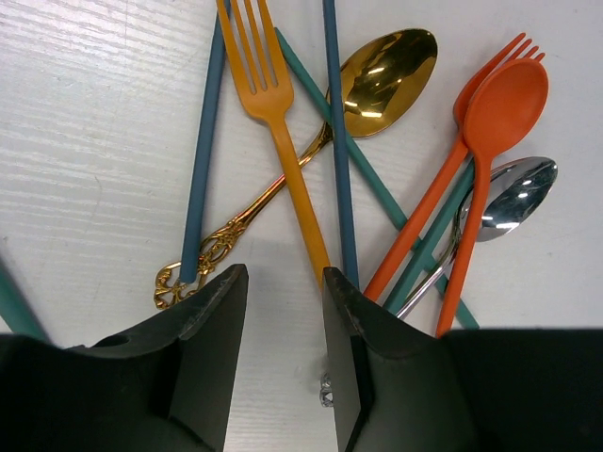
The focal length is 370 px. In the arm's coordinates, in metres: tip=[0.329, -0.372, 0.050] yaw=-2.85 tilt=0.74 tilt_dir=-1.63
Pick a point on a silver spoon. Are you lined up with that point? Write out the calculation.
Silver spoon: pixel (522, 183)
Going straight down, the gripper lands at: (270, 257)
Gap right in the picture ~ 0.119 m
Gap up in the picture ~ 0.034 m
Picture right, in the arm's axes = (cos(yaw), sin(yaw)) = (cos(-2.85), sin(-2.85)) = (-0.958, -0.287)
Picture up, in the arm's axes = (-sin(yaw), cos(yaw)) = (0.287, -0.958)
Move = gap right * picture right + gap up * picture up = 0.119 * (-0.958, -0.287) + 0.034 * (0.287, -0.958) = (-0.104, -0.067) m
Goal = tip + move = (0.329, -0.372) + (-0.104, -0.067) = (0.225, -0.439) m
Length of the move = sqrt((-0.104)**2 + (-0.067)**2) = 0.124 m
Lined up (within 0.02 m)? 0.124 >= 0.02, so no
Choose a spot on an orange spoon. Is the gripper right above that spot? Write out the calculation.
Orange spoon: pixel (507, 104)
Going straight down, the gripper lands at: (270, 257)
Gap right in the picture ~ 0.107 m
Gap up in the picture ~ 0.070 m
Picture right, in the arm's axes = (cos(yaw), sin(yaw)) = (cos(-2.85), sin(-2.85)) = (-0.958, -0.287)
Picture up, in the arm's axes = (-sin(yaw), cos(yaw)) = (0.287, -0.958)
Move = gap right * picture right + gap up * picture up = 0.107 * (-0.958, -0.287) + 0.070 * (0.287, -0.958) = (-0.082, -0.098) m
Goal = tip + move = (0.329, -0.372) + (-0.082, -0.098) = (0.247, -0.470) m
Length of the move = sqrt((-0.082)**2 + (-0.098)**2) = 0.128 m
Lined up (within 0.02 m)? 0.128 >= 0.02, so no
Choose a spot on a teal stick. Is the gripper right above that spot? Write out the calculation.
Teal stick: pixel (382, 193)
Going straight down, the gripper lands at: (270, 257)
Gap right in the picture ~ 0.054 m
Gap up in the picture ~ 0.030 m
Picture right, in the arm's axes = (cos(yaw), sin(yaw)) = (cos(-2.85), sin(-2.85)) = (-0.958, -0.287)
Picture up, in the arm's axes = (-sin(yaw), cos(yaw)) = (0.287, -0.958)
Move = gap right * picture right + gap up * picture up = 0.054 * (-0.958, -0.287) + 0.030 * (0.287, -0.958) = (-0.043, -0.044) m
Goal = tip + move = (0.329, -0.372) + (-0.043, -0.044) = (0.286, -0.416) m
Length of the move = sqrt((-0.043)**2 + (-0.044)**2) = 0.062 m
Lined up (within 0.02 m)? 0.062 >= 0.02, so no
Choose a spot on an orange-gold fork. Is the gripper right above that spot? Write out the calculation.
Orange-gold fork: pixel (267, 96)
Going straight down, the gripper lands at: (270, 257)
Gap right in the picture ~ -0.002 m
Gap up in the picture ~ 0.071 m
Picture right, in the arm's axes = (cos(yaw), sin(yaw)) = (cos(-2.85), sin(-2.85)) = (-0.958, -0.287)
Picture up, in the arm's axes = (-sin(yaw), cos(yaw)) = (0.287, -0.958)
Move = gap right * picture right + gap up * picture up = -0.002 * (-0.958, -0.287) + 0.071 * (0.287, -0.958) = (0.022, -0.067) m
Goal = tip + move = (0.329, -0.372) + (0.022, -0.067) = (0.351, -0.439) m
Length of the move = sqrt(0.022**2 + (-0.067)**2) = 0.071 m
Lined up (within 0.02 m)? 0.071 >= 0.02, so no
